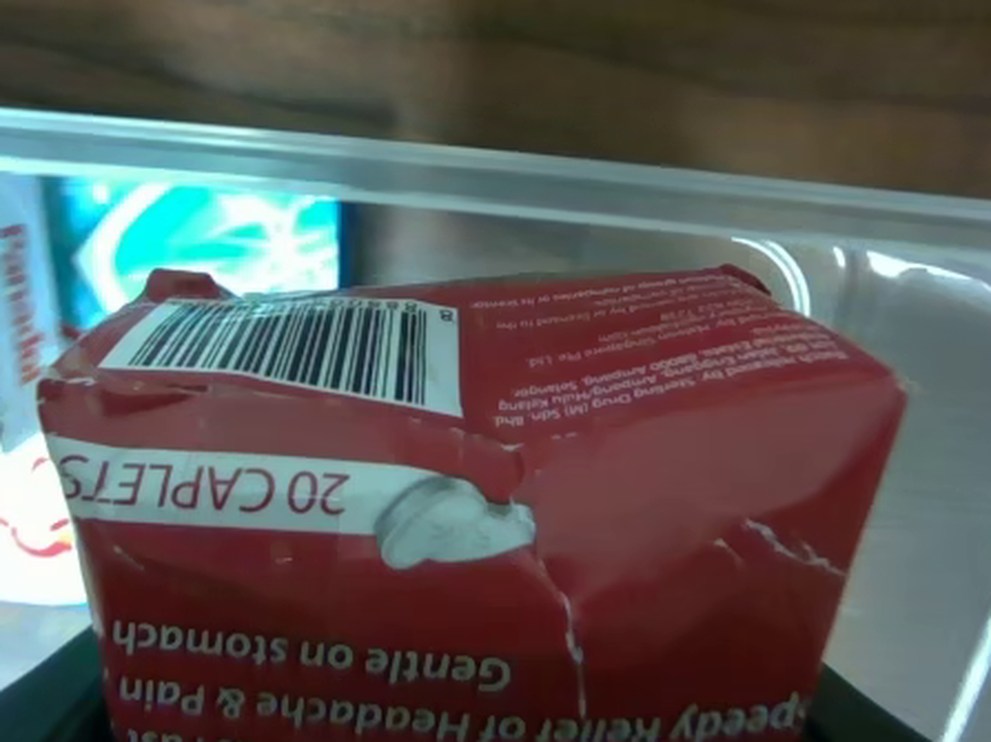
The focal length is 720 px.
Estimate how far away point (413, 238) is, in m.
0.169
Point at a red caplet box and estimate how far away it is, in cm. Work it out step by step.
Location: (471, 506)
Edge pixels: (72, 512), (868, 507)
Size in the image = sqrt((868 - 72)^2 + (512 - 507)^2) = 796 px
Real size ≈ 6.5 cm
Distance from the camera = focal length * real size / size in the image = 720 * 6.5 / 796 = 5.9 cm
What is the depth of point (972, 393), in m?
0.177
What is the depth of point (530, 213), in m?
0.167
